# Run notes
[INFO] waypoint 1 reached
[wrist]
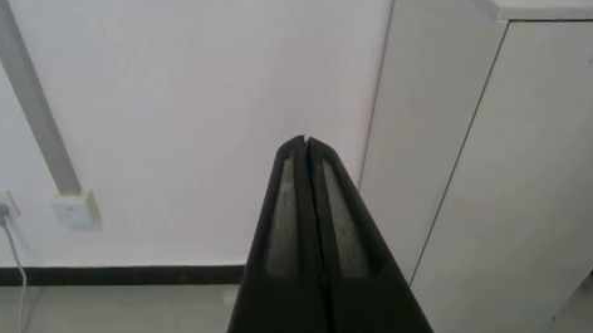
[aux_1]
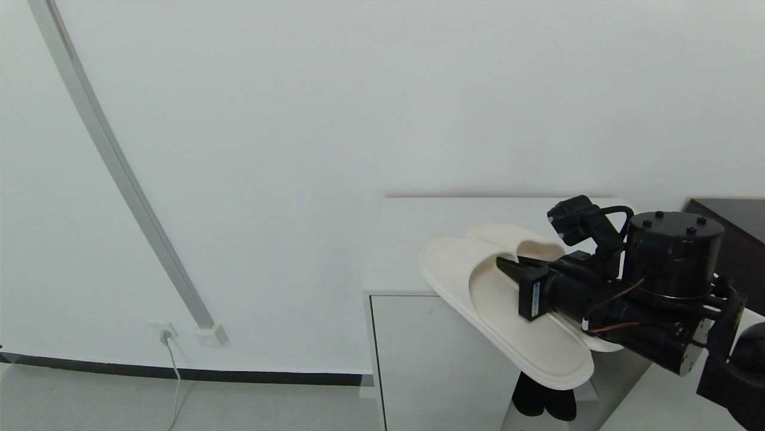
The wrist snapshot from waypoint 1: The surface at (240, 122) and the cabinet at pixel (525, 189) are 0.414 meters apart.
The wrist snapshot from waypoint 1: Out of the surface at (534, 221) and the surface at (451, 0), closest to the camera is the surface at (451, 0).
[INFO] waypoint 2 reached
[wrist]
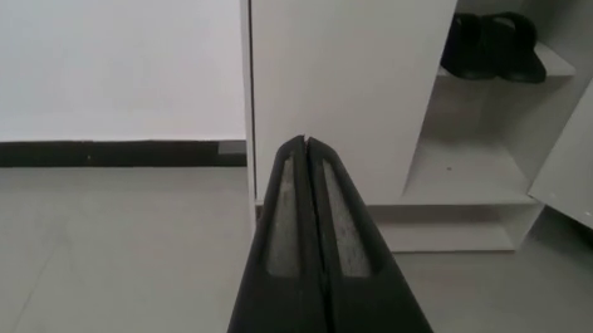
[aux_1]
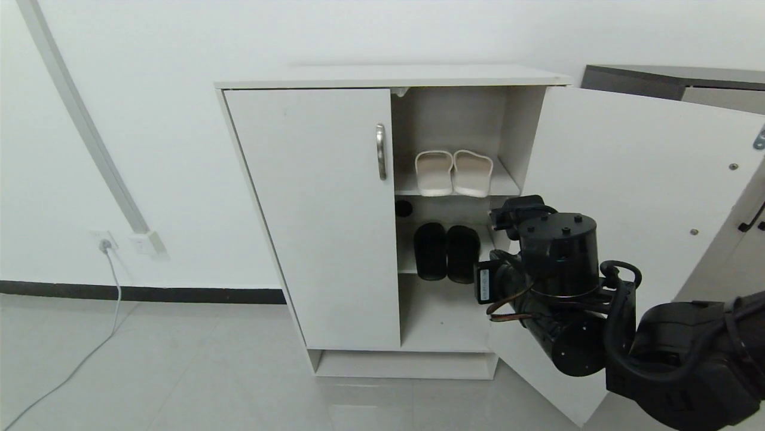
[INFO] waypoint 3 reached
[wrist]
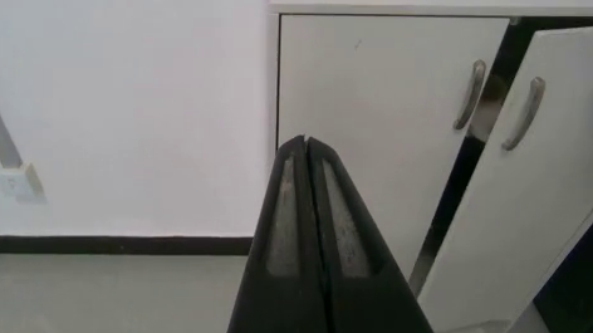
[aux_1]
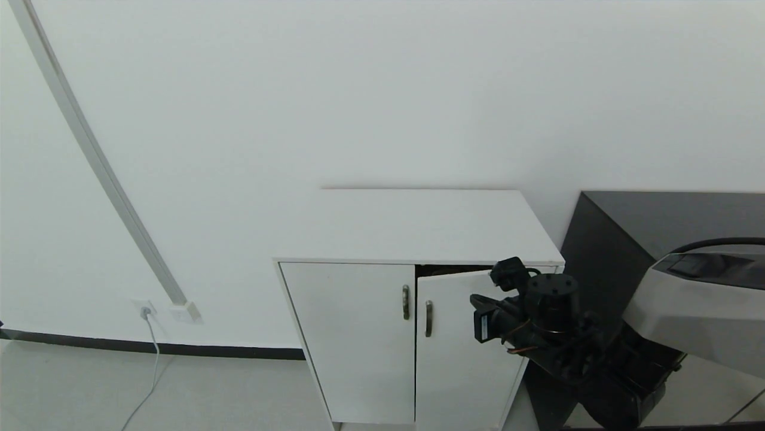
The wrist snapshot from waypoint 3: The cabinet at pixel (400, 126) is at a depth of 0.499 meters.
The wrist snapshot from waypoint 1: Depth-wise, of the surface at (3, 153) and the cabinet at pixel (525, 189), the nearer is the cabinet at pixel (525, 189).
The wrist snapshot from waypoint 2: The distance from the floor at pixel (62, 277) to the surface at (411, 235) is 0.621 meters.
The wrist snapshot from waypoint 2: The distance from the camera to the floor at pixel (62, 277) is 0.684 meters.
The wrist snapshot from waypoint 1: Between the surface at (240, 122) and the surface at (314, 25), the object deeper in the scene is the surface at (240, 122).
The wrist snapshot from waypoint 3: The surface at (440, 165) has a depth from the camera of 0.547 meters.
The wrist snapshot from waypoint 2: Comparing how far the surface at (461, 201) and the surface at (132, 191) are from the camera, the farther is the surface at (132, 191).
